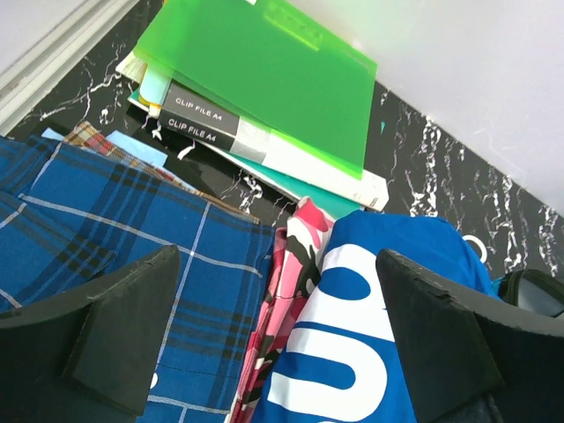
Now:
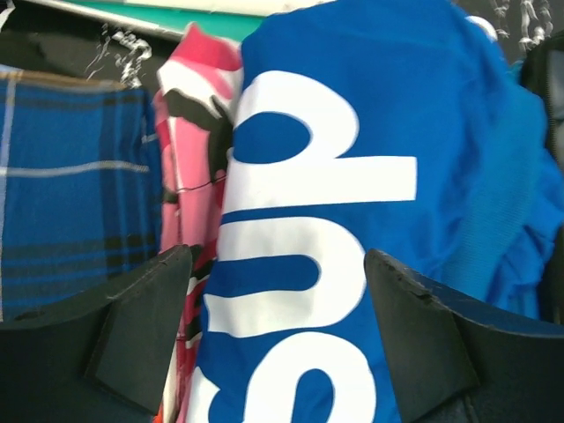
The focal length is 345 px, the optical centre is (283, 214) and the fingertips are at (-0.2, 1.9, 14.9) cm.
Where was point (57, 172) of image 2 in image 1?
[220, 263]
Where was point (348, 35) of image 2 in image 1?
[402, 238]
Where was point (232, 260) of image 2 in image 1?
[298, 352]
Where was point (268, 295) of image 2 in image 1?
[316, 385]
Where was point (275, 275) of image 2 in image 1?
[325, 372]
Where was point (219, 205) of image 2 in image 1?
[294, 314]
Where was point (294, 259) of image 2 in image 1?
[340, 365]
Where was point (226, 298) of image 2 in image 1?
[287, 378]
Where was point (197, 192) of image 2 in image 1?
[285, 301]
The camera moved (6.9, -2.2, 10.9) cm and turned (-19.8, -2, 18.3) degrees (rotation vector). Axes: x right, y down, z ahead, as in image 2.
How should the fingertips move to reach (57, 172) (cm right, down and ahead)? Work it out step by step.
Match in image 1: (220, 263)
Lens distortion: small
Without the rotation = (220, 263) rotated by (19.8, 2, -18.3) degrees = (232, 160)
Disparity in x = 232 - 57 = 175 px
Pixels from centre = 232 - 283 = -51 px
Depth = (focal length * move right - pixels from centre * move ahead) / disparity = (345 * 6.9 - (-51) * 10.9) / 175 = (2380.5 - (-555.9)) / 175 = 2936.4 / 175 = 16.8 cm
Right of the camera = (x - centre x) * depth / focal length = (57 - 283) * 16.8 / 345 = -11.0 cm
Down from the camera = (y - centre y) * depth / focal length = (172 - 214) * 16.8 / 345 = -2.0 cm
From the fingertips = (right, down, depth) - fingertips = (-11.0, -2.0, 16.8) - (-0.2, 1.9, 14.9) = (-10.8, -3.9, 1.9) cm
Between the fingers? no
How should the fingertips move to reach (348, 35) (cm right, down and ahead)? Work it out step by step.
Match in image 1: (402, 238)
Lens distortion: small
Without the rotation = (402, 238) rotated by (19.8, 2, -18.3) degrees = (405, 73)
Disparity in x = 405 - 348 = 57 px
Pixels from centre = 405 - 283 = 122 px
Depth = (focal length * move right - pixels from centre * move ahead) / disparity = (345 * 6.9 - 122 * 10.9) / 57 = (2380.5 - 1329.8) / 57 = 1050.7 / 57 = 18.4 cm
Right of the camera ≈ 3.5 cm
Down from the camera ≈ -9.7 cm
From the fingertips = (right, down, depth) - fingertips = (3.5, -9.7, 18.4) - (-0.2, 1.9, 14.9) = (3.7, -11.6, 3.5) cm
Between the fingers? no
